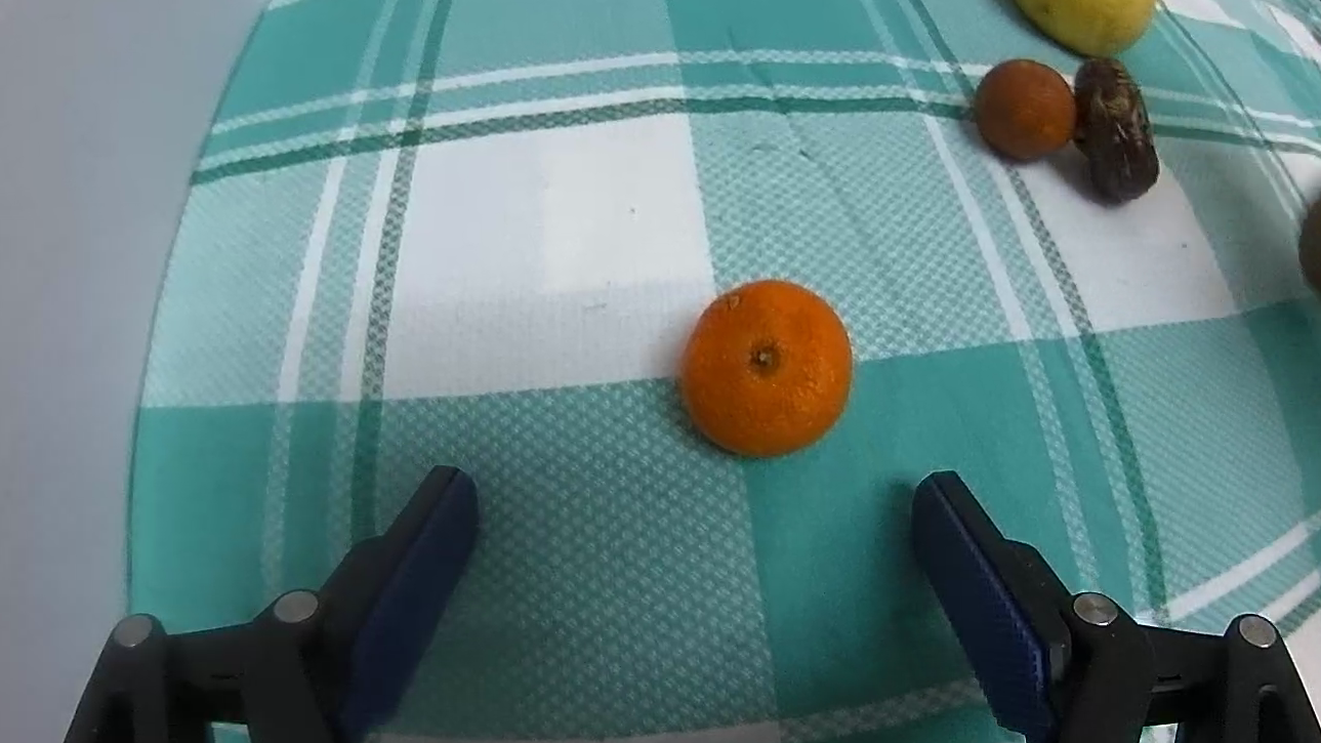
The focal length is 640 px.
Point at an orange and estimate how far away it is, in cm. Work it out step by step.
Location: (770, 353)
Edges: (735, 452), (801, 287)
Span in pixels = sqrt((801 - 735)**2 + (452 - 287)**2) = 178 px
Real span ~ 3.3 cm
Distance from the camera = focal length * real span / span in pixels = 640 * 3.3 / 178 = 11.9 cm
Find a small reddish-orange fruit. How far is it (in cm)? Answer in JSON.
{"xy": [1026, 102], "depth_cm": 15.2}
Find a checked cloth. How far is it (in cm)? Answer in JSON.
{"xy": [536, 98], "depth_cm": 17.1}
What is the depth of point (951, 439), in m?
0.125
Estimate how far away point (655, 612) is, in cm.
10.7
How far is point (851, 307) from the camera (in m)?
0.140
